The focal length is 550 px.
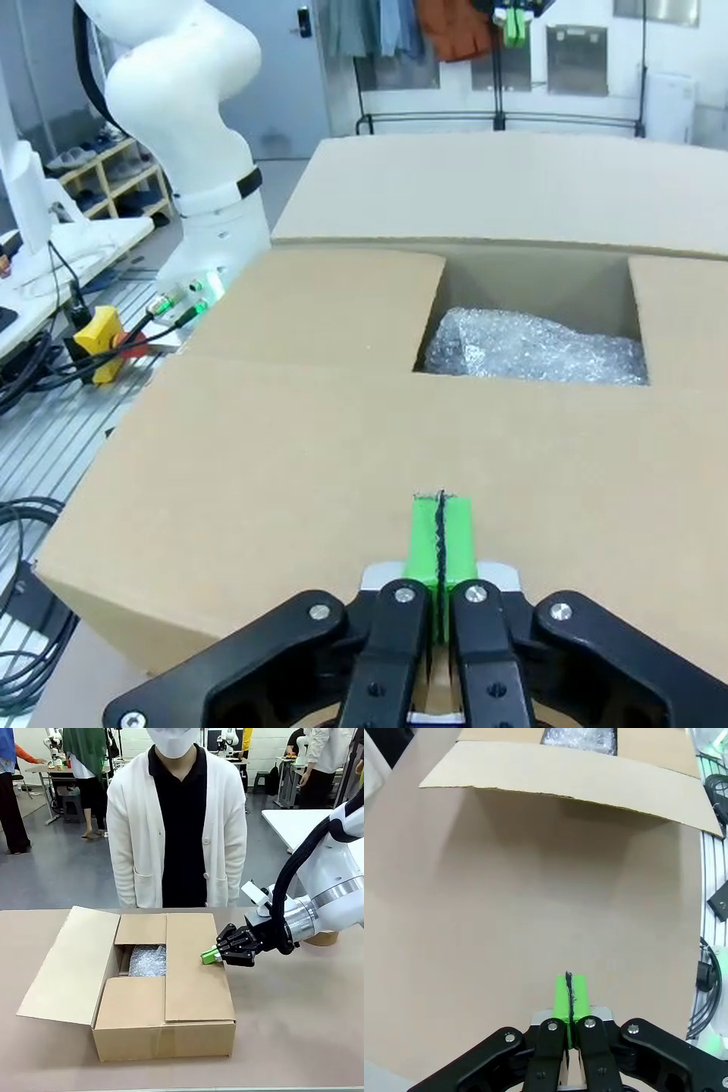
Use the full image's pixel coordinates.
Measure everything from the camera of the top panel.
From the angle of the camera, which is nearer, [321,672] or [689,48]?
[321,672]

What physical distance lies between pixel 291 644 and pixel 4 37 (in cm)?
398.5

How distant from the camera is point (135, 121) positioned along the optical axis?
1.771 ft

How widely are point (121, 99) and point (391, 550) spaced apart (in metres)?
0.564

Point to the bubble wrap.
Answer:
[535, 348]

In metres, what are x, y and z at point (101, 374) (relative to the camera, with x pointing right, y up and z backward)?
(-0.370, -0.012, -0.721)

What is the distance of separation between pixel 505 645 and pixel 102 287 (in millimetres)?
1011

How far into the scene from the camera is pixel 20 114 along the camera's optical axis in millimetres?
2813

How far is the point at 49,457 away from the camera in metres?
0.648

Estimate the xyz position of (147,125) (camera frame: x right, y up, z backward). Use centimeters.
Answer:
(-24.2, 26.4, -54.5)

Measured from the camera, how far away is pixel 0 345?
2.450 feet

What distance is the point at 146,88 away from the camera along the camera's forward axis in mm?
511

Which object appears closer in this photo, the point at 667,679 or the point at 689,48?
the point at 667,679

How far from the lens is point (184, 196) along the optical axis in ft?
2.128

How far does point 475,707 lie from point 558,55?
154.53 inches

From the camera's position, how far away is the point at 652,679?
2.58 inches

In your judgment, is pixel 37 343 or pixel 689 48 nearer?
pixel 37 343

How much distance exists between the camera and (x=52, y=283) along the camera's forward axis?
2.924 ft
